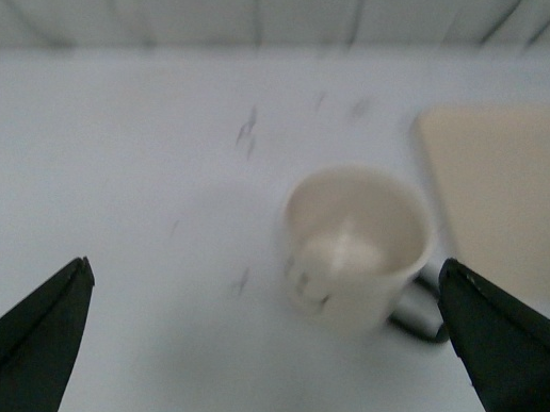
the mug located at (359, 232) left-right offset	0.105m to the right
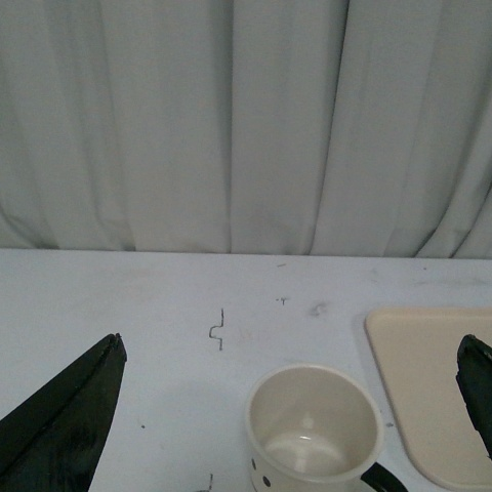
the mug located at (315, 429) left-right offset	0.051m to the right
